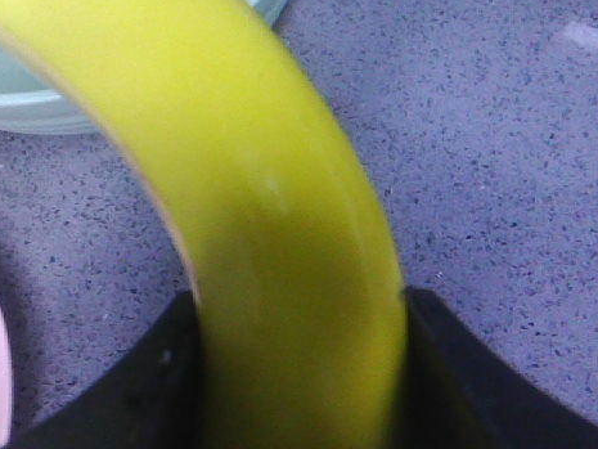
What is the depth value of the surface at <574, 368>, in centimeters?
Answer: 24.9 centimeters.
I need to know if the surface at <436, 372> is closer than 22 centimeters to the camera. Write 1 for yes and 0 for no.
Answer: 1
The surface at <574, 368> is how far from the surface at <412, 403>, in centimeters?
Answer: About 19.9 centimeters.
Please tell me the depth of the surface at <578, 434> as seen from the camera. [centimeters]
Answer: About 7.2 centimeters from the camera.
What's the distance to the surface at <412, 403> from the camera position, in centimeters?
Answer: Around 7.6 centimeters.
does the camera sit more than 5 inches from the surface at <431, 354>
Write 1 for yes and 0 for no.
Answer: 0
